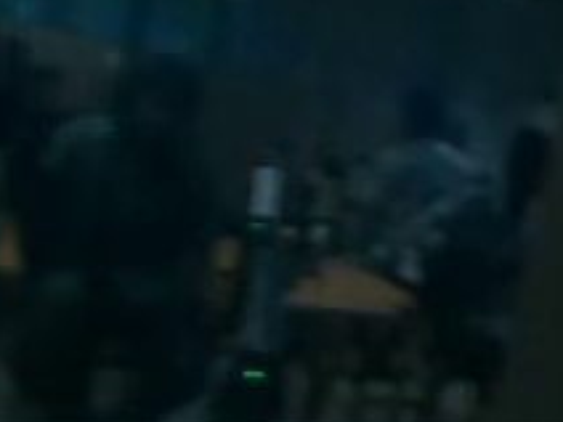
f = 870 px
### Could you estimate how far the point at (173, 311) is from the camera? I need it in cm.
Approximately 73 cm

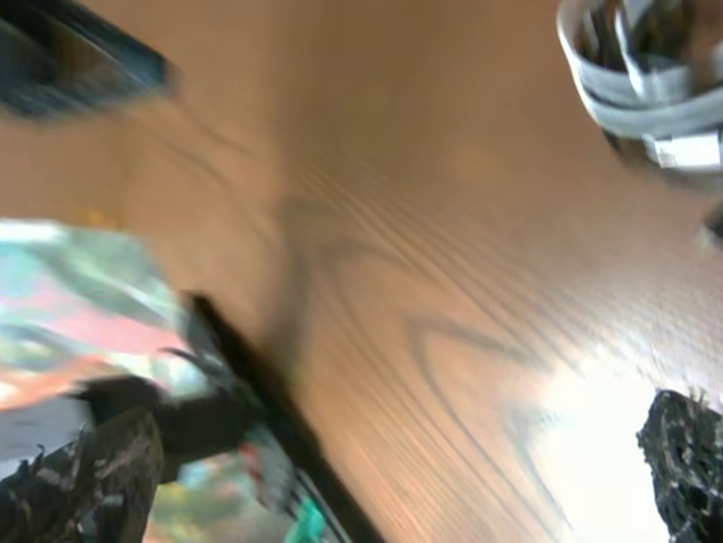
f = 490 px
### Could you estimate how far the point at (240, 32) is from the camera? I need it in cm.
Approximately 54 cm

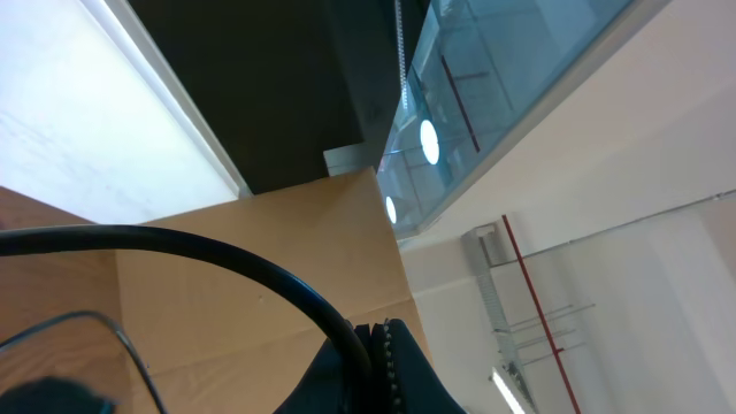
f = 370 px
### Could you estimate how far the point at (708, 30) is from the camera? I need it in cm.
Approximately 88 cm

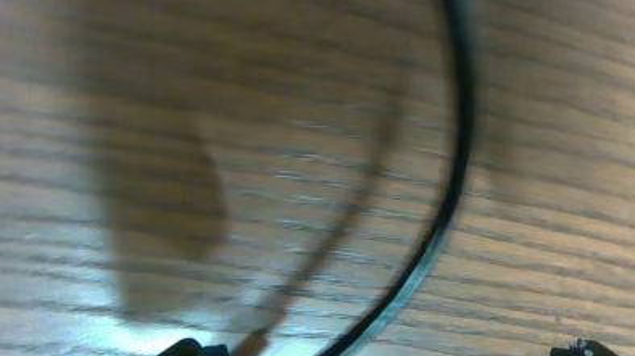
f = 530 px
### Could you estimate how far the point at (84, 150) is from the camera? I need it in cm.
Approximately 11 cm

